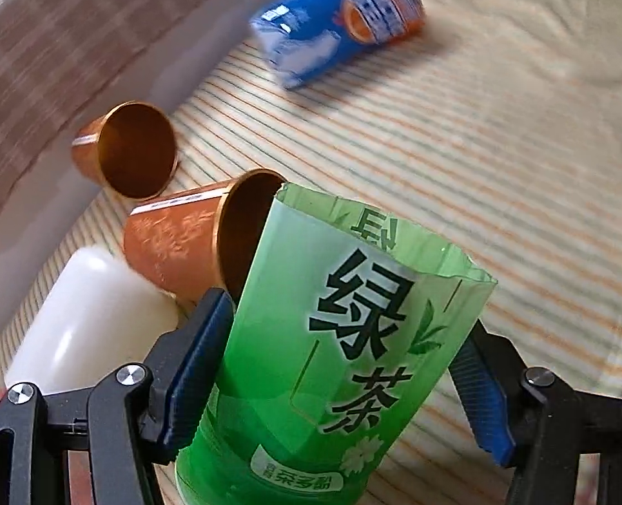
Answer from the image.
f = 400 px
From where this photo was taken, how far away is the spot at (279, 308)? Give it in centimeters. 8.4
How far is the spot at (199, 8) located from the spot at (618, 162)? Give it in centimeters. 37.1
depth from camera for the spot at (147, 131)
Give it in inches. 10.9
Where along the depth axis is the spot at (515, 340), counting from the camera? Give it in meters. 0.160
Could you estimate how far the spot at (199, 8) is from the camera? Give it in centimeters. 31.8
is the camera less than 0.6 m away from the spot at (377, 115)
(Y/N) Y
